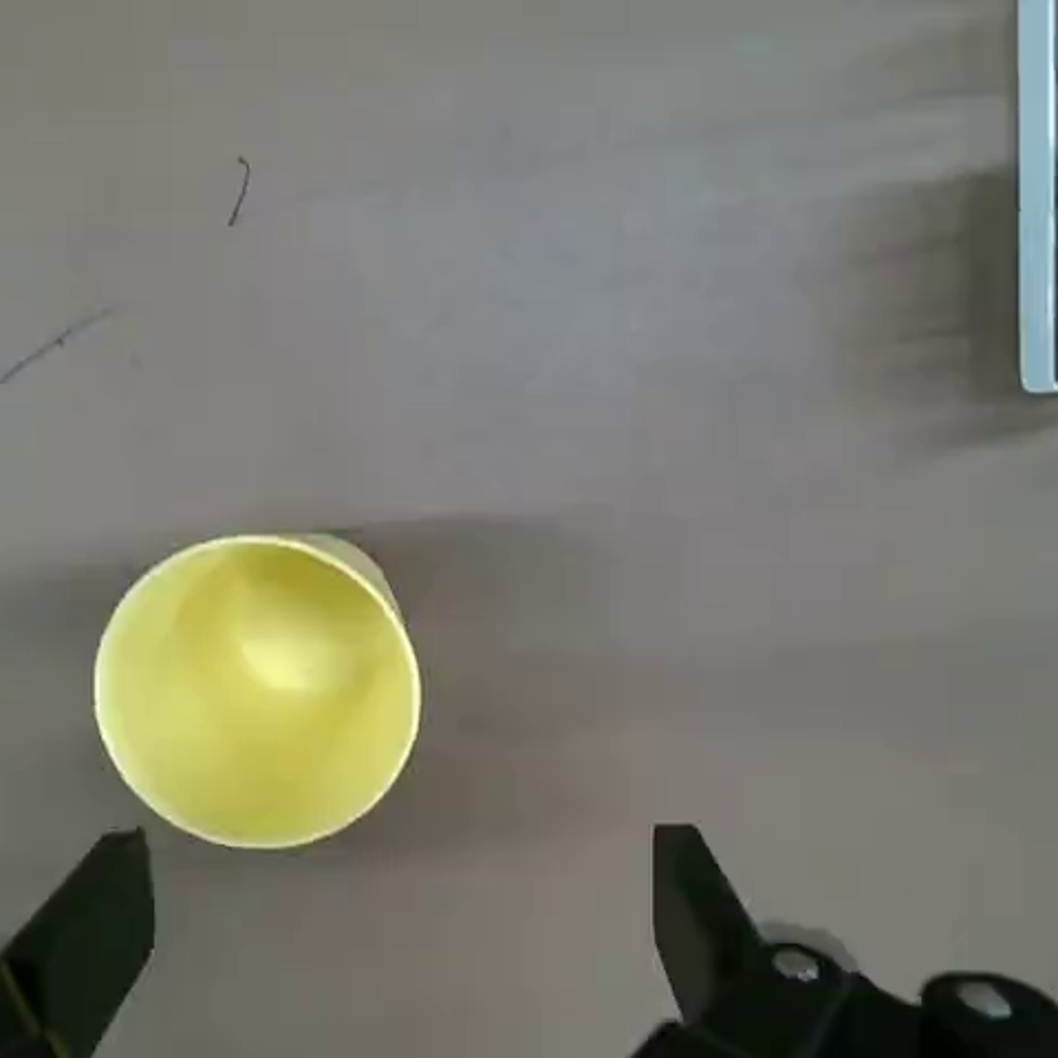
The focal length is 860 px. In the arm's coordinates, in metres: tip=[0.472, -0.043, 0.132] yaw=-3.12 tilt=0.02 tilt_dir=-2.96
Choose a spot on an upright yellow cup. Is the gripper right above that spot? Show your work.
Upright yellow cup: at (258, 695)
Going straight down, the gripper lands at: (419, 724)
Gap right in the picture ≈ -0.052 m
Gap up in the picture ≈ -0.009 m, ignoring height (the point only appears above the landing spot because of the viewpoint)
Picture right, in the arm's axes = (cos(yaw), sin(yaw)) = (cos(-3.12), sin(-3.12)) = (-1.000, -0.022)
Picture up, in the arm's axes = (-sin(yaw), cos(yaw)) = (0.022, -1.000)
Move = gap right * picture right + gap up * picture up = -0.052 * (-1.000, -0.022) + (-0.009) * (0.022, -1.000) = (0.052, 0.010) m
New position = tip + move = (0.472, -0.043) + (0.052, 0.010) = (0.524, -0.033) m
Distance to move = sqrt(0.052^2 + 0.010^2) = 0.053 m
Lined up (within 0.02 m)? 0.053 >= 0.02, so no
